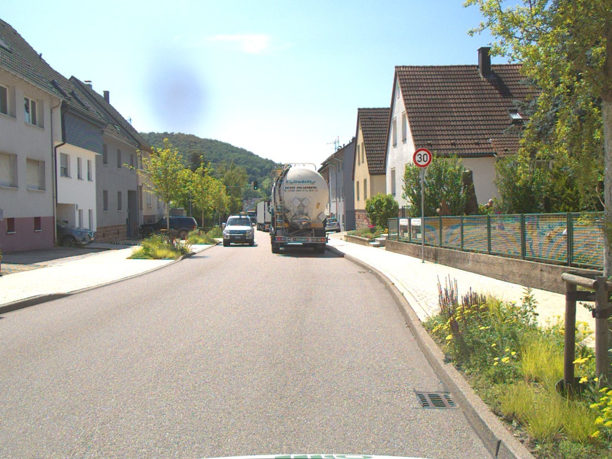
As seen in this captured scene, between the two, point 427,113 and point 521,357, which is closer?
point 521,357

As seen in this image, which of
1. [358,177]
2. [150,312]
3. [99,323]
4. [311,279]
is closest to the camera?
[99,323]

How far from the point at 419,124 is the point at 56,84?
18.7 metres

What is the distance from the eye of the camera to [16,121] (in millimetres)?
25266

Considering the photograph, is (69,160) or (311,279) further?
(69,160)

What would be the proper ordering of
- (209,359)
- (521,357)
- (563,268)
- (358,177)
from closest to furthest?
(521,357) < (209,359) < (563,268) < (358,177)

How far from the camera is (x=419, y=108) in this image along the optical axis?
108 ft

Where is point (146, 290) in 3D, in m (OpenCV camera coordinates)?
(-3.45, 1.25, 13.26)

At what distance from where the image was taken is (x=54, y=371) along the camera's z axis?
617 cm

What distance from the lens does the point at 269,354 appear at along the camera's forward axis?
7.09 m

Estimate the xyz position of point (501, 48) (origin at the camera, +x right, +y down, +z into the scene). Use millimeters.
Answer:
(1428, -1267, 4547)

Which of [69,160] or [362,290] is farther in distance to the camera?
[69,160]

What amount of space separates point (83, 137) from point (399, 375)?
99.9 ft

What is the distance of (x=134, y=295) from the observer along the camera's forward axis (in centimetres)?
1225

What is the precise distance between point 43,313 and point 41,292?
2.64 m

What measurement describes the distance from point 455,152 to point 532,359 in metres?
26.1

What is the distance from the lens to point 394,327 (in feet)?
29.6

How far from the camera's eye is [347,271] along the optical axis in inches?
711

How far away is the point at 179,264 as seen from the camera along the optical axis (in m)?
20.8

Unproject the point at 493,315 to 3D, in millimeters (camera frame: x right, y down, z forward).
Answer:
(2355, 1028, 7831)

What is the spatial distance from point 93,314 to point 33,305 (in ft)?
5.53

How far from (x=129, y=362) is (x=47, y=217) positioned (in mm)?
24292

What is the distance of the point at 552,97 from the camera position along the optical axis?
490 centimetres
